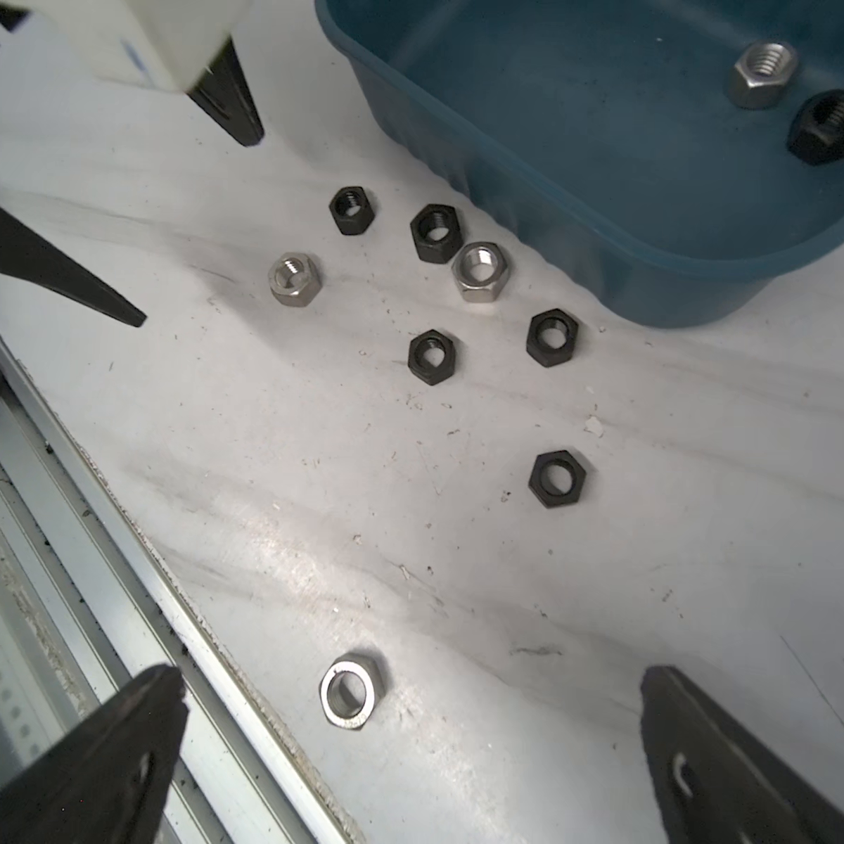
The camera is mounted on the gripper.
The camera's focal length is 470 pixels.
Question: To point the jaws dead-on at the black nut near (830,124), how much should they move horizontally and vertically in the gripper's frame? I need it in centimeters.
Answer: 17.7 to the right, 10.4 up

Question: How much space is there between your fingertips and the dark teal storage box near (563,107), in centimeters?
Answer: 26.4

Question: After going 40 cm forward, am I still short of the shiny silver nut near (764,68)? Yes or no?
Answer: no

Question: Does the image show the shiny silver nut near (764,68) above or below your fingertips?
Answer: above

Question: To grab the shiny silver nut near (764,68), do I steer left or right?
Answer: right

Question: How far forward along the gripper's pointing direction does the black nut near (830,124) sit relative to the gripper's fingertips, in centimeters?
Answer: 17.3

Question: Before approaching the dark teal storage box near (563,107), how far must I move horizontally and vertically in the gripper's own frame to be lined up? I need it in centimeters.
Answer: 7.6 to the right, 11.5 up

